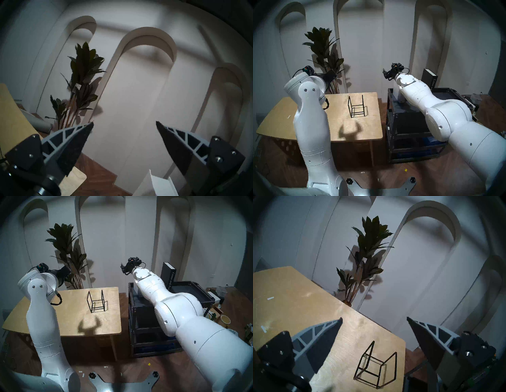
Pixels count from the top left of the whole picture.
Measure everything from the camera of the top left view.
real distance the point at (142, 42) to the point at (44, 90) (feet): 7
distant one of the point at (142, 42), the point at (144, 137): point at (142, 42)
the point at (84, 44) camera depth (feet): 3
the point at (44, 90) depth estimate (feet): 6
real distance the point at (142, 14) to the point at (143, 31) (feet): 1
